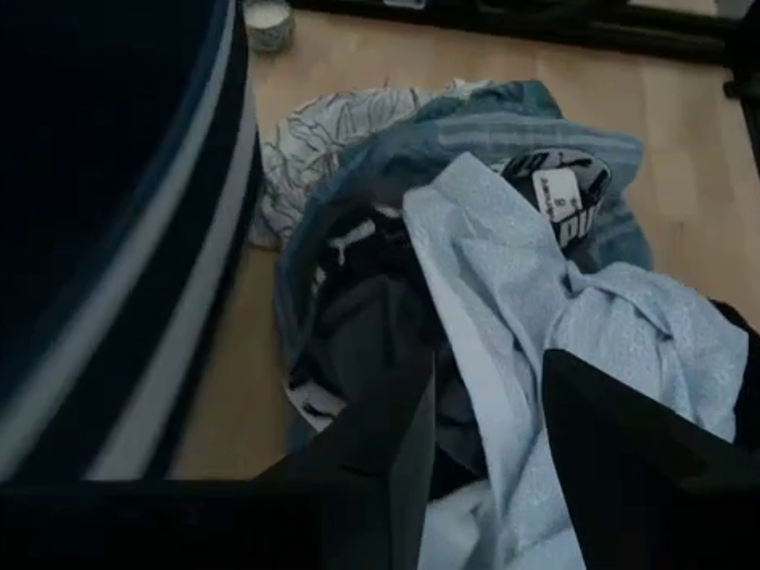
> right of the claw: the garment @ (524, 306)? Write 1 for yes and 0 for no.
1
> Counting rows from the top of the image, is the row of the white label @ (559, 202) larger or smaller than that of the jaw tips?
smaller
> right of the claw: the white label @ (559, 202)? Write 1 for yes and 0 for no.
1
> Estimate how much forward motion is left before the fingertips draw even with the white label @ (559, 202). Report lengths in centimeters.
28.2 cm
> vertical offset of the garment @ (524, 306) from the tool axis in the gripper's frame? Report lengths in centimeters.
down 5.6 cm
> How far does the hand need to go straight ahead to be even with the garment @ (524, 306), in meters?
0.175 m
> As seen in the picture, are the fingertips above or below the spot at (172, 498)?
above
